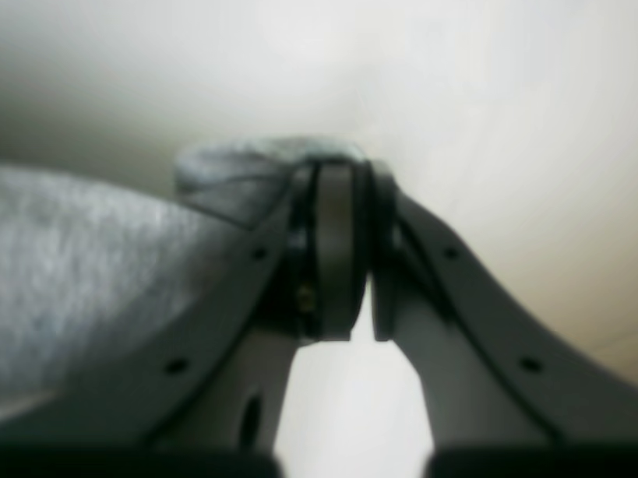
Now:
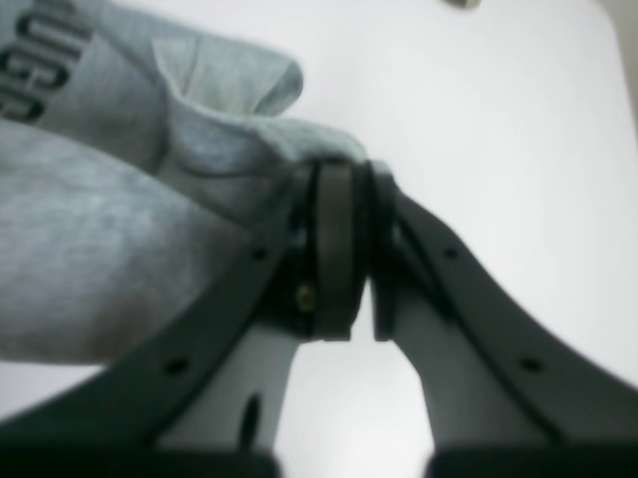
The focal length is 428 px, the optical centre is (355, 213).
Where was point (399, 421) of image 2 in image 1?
out of view
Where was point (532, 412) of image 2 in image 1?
on the gripper
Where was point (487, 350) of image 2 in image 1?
on the gripper
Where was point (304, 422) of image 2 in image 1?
out of view
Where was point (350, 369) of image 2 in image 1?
out of view
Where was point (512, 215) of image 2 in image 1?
out of view
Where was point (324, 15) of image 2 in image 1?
hidden
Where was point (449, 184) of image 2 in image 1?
out of view
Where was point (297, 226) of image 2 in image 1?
on the gripper
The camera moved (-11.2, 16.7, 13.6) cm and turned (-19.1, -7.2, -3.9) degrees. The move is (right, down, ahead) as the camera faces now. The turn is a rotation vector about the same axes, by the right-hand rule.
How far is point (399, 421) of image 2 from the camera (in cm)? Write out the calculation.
In image 1: out of view, so can't triangulate
Estimated depth ≈ 25.6 cm
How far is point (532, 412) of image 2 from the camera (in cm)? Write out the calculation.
In image 1: it moves with the camera, so can't triangulate
Estimated depth ≈ 5.1 cm
